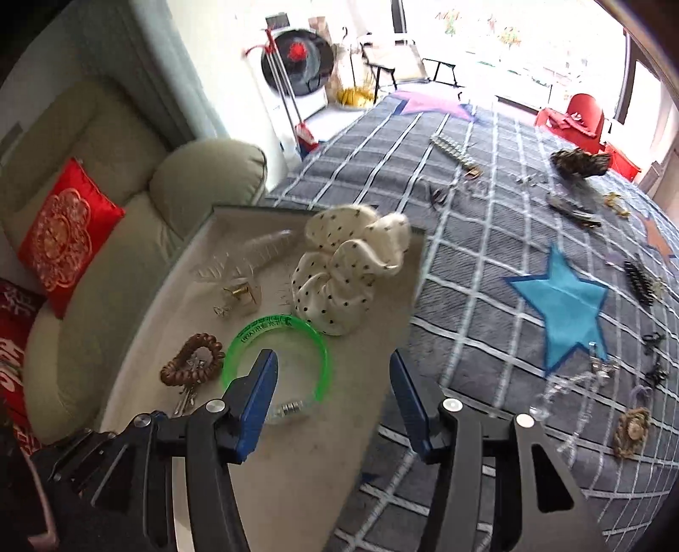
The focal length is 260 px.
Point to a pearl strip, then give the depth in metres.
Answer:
(451, 150), 0.268 metres

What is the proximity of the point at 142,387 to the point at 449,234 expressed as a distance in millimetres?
311

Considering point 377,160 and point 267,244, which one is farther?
point 377,160

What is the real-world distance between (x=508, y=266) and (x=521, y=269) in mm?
14

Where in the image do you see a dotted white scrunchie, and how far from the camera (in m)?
(348, 275), 0.158 m

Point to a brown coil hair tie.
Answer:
[182,370]

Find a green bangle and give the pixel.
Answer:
[276,325]

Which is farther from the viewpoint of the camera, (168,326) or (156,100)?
(156,100)

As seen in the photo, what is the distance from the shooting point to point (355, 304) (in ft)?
0.528

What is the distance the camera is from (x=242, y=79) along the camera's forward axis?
2.375ft

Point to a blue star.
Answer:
[560, 297]

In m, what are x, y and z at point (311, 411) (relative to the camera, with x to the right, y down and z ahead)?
(-0.013, 0.078, 0.156)

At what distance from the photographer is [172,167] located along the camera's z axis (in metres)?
0.526

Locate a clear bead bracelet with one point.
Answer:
(568, 386)

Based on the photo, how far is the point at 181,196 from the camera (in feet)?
1.448

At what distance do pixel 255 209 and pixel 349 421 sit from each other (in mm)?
189

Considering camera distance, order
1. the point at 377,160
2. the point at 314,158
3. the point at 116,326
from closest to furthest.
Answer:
1. the point at 377,160
2. the point at 314,158
3. the point at 116,326

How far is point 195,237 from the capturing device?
0.227 meters

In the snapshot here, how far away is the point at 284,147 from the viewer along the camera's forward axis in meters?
1.183

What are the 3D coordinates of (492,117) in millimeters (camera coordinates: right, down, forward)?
(289, -311, 325)

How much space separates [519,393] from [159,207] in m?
0.691

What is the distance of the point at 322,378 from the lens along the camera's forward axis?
15.3 centimetres

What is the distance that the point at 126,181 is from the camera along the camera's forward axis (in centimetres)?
62.3
